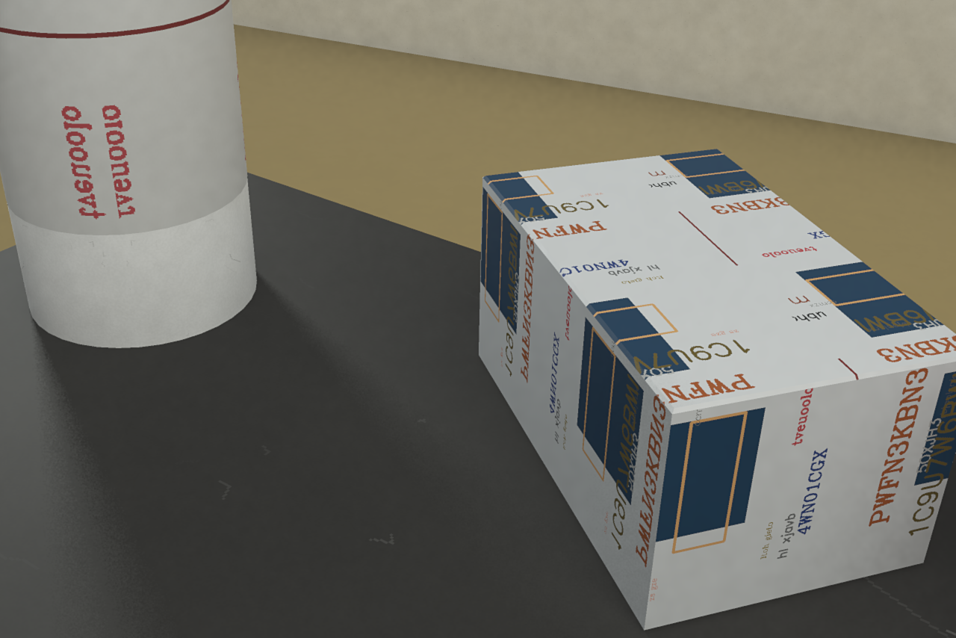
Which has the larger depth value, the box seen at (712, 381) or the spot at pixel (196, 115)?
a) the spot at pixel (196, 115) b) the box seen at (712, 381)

a

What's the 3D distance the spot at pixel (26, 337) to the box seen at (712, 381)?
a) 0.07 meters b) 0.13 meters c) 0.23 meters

c

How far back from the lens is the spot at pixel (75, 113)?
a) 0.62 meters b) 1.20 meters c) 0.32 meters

c

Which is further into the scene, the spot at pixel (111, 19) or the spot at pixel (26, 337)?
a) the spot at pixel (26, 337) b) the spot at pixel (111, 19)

a

